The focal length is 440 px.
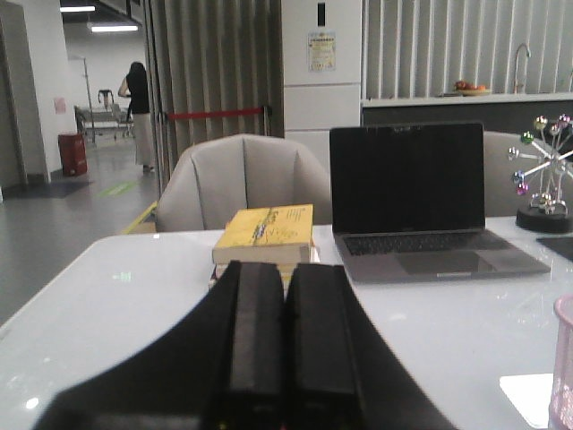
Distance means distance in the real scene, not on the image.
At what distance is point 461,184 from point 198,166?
65.0 cm

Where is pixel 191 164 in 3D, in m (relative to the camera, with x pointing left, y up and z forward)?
(0.253, 0.081, 1.155)

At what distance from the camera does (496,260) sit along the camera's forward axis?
2.302ft

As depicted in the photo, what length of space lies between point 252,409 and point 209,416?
0.035 ft

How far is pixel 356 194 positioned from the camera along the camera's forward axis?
2.768 feet

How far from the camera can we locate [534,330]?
20.44 inches

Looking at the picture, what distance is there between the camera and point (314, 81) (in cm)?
320.3

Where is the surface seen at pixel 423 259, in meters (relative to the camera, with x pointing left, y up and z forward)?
(-0.222, -0.104, 0.714)

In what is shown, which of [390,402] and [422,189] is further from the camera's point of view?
[422,189]

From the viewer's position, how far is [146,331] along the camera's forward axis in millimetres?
544

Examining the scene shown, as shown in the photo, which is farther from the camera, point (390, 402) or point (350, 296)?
point (350, 296)

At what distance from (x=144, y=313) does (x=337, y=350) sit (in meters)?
0.56

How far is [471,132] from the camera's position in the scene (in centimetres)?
84.6

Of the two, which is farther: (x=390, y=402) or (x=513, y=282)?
(x=513, y=282)

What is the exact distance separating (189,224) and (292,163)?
12.47 inches

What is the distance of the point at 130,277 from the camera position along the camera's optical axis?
707 millimetres

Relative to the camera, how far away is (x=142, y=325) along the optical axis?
0.56 meters

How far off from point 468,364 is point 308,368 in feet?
1.49

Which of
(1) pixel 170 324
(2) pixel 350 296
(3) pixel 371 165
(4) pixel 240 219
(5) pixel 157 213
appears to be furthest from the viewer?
(5) pixel 157 213

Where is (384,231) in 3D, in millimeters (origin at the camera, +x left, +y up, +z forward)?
(-189, -71, 852)

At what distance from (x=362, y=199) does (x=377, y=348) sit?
775 millimetres

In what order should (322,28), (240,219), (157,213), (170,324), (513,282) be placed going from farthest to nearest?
(322,28) → (157,213) → (240,219) → (513,282) → (170,324)

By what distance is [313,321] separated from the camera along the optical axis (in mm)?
89
